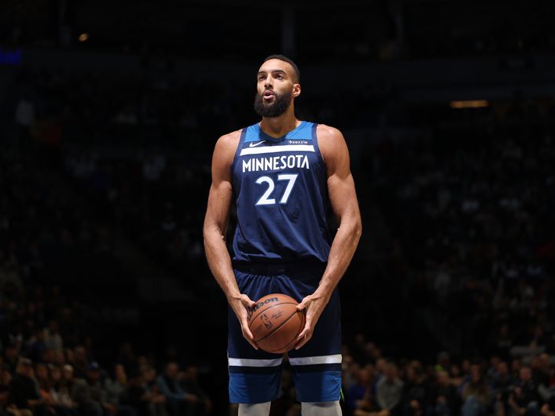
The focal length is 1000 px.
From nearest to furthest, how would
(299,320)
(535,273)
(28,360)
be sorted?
(299,320)
(28,360)
(535,273)

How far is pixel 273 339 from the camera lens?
5.41m

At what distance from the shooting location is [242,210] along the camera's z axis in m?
5.90

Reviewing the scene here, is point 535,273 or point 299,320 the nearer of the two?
point 299,320

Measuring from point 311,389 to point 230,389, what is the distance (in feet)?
1.54

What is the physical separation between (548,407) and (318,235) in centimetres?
1045

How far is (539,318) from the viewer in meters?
20.0

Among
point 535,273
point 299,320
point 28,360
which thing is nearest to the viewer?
point 299,320

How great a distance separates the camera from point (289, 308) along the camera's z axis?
17.8 feet

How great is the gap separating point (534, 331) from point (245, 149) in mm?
14848

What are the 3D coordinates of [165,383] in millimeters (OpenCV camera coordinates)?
(-2025, 3165, 17964)

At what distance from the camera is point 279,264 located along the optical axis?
575 centimetres

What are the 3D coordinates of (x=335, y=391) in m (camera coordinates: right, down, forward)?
(0.33, 1.06, 5.76)

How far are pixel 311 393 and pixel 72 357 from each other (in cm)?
1177

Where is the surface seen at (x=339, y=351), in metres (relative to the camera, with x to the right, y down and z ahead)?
(0.36, 0.84, 5.80)

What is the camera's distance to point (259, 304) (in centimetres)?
549

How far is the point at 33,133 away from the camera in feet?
88.0

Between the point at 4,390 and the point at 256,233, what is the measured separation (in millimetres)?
9471

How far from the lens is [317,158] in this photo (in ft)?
19.2

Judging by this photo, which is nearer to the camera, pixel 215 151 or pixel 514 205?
pixel 215 151

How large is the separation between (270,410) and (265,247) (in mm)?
1060

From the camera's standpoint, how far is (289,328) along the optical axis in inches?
212

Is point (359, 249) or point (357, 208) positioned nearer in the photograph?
point (357, 208)
